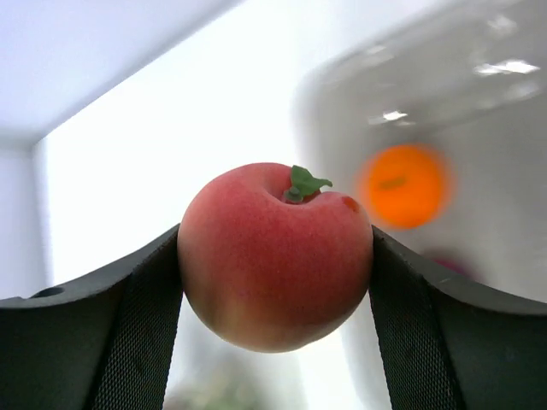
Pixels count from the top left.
Estimate the camera's range to the spot at [136, 299]. I need it in cm.
Answer:
Estimated at 8.5 centimeters.
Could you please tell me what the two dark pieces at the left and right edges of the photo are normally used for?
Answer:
Gripping and holding objects
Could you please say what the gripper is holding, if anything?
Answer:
A round, reddish fruit-like object
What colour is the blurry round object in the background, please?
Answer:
The blurry round object is bright orange.
How far does the camera sit from the spot near [275, 254], in cm?
Answer:
9.5 centimeters.
